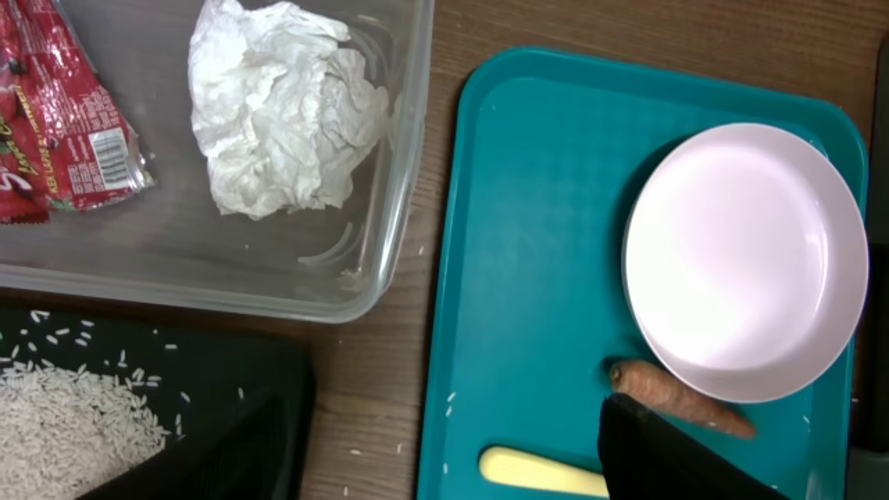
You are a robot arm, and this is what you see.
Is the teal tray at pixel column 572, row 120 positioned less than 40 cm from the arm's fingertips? Yes
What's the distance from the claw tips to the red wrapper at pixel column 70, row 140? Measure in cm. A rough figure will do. 27
